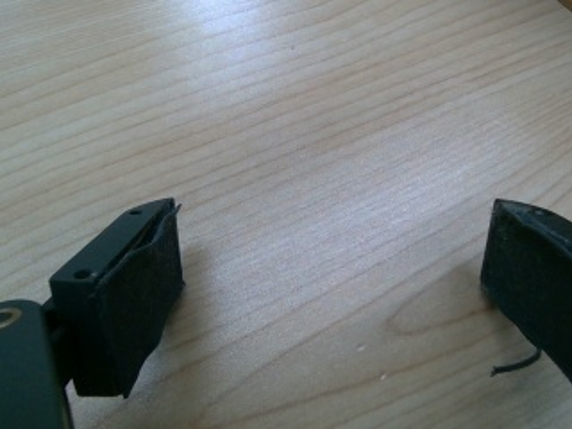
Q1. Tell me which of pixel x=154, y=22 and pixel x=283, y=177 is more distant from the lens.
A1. Pixel x=154, y=22.

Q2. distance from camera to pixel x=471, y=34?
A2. 144 mm.

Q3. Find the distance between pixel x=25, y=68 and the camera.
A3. 141 mm.

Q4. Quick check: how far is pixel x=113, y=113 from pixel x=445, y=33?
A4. 124 mm.

